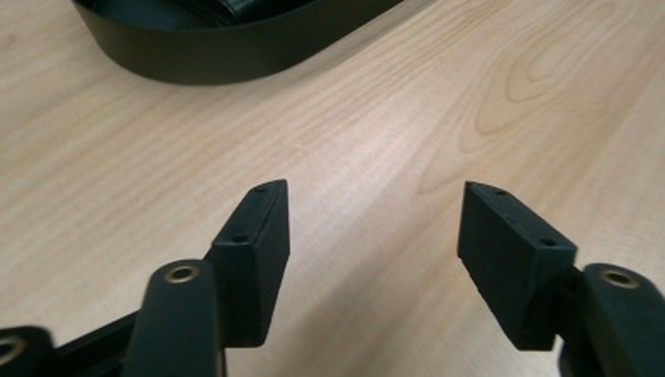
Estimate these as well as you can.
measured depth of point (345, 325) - 12.3 cm
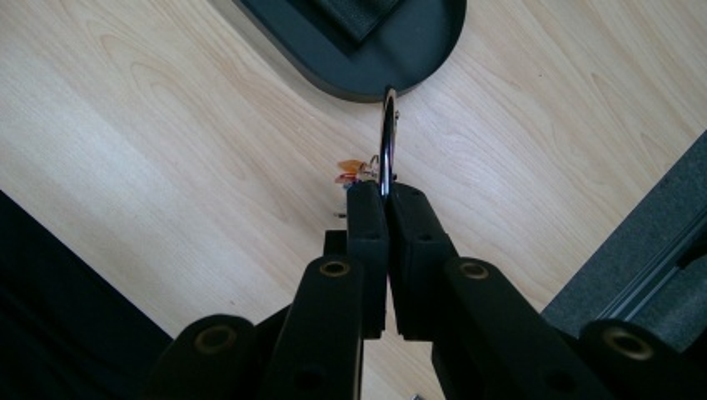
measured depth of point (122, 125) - 28.6 cm
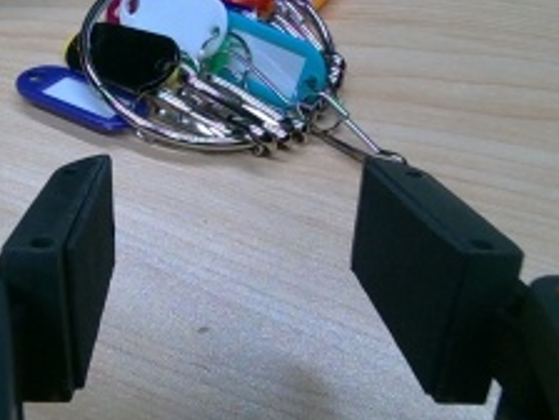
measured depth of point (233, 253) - 14.5 cm
